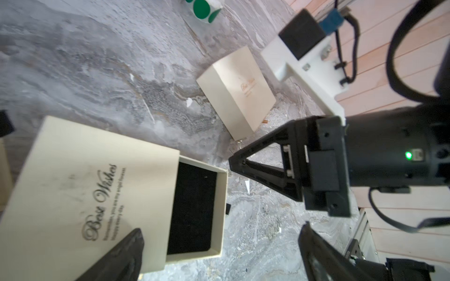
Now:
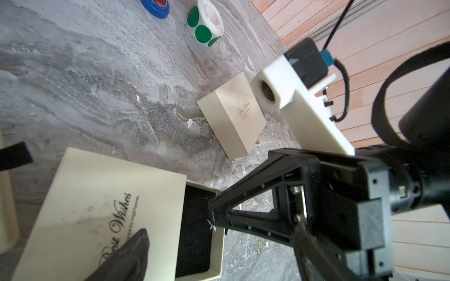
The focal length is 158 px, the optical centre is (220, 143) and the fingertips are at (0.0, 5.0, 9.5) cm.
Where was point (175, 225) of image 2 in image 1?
[167, 199]
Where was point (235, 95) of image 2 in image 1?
[237, 70]
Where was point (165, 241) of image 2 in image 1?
[155, 214]
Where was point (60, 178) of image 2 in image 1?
[39, 145]
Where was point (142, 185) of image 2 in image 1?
[129, 157]
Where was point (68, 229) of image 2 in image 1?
[49, 195]
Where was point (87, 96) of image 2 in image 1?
[79, 75]
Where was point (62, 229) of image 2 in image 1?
[43, 194]
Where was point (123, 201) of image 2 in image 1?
[108, 172]
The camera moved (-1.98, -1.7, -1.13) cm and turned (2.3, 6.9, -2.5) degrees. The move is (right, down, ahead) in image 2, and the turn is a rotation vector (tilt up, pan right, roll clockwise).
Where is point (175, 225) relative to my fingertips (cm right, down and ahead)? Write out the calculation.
In image 1: (167, 199)
Lens distortion: small
Corrected for the turn = (167, 199) rotated by (-2.3, -6.9, 2.5) degrees = (141, 206)
Disparity in x = 141 - 175 = -34 px
Pixels from centre = 141 - 220 = -79 px
Depth = (focal length × move right - pixels from centre × move ahead) / disparity = (158 × (-1.98) - (-79) × (-1.13)) / (-34) = (-312.84 - 89.27) / (-34) = -402.11 / (-34) = 11.8 cm
Right of the camera ≈ -3.4 cm
Down from the camera ≈ 5.8 cm
Offset = (right, down, depth) - fingertips = (-3.4, 5.8, 11.8) - (0.0, 5.0, 9.5) = (-3.4, 0.8, 2.3) cm
If I closed now, would that point be between the fingertips? no
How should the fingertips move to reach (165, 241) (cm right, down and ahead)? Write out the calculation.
In image 1: (155, 214)
Lens distortion: small
Corrected for the turn = (155, 214) rotated by (-2.3, -6.9, 2.5) degrees = (126, 223)
Disparity in x = 126 - 165 = -39 px
Pixels from centre = 126 - 220 = -94 px
Depth = (focal length × move right - pixels from centre × move ahead) / disparity = (158 × (-1.98) - (-94) × (-1.13)) / (-39) = (-312.84 - 106.22) / (-39) = -419.06 / (-39) = 10.7 cm
Right of the camera ≈ -3.8 cm
Down from the camera ≈ 6.2 cm
Offset = (right, down, depth) - fingertips = (-3.8, 6.2, 10.7) - (0.0, 5.0, 9.5) = (-3.8, 1.2, 1.2) cm
If I closed now, would that point be between the fingertips? maybe
